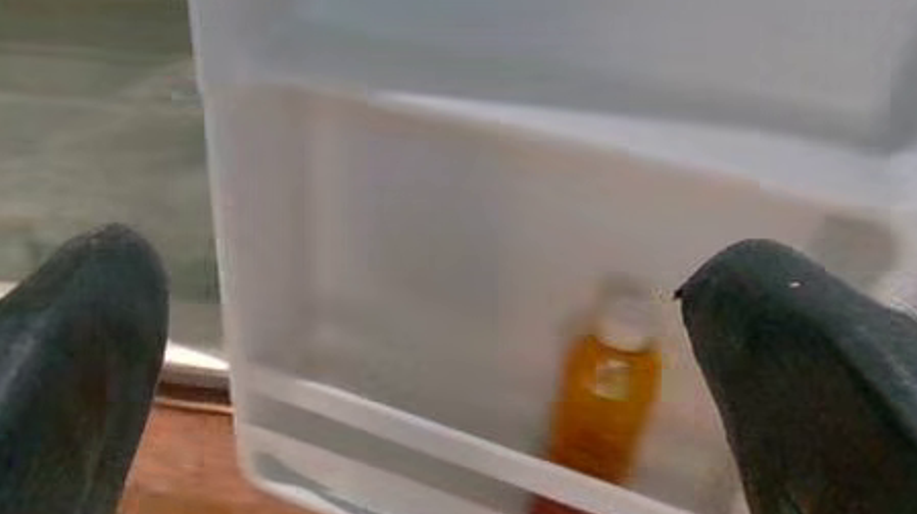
Q1. Would a ruler show the white cap at 628,325 as wider than 0.6 in? Return a boolean.
A1. true

Q2. Please report the distance between the lens and the white cap at 628,325.
A2. 17.8 in

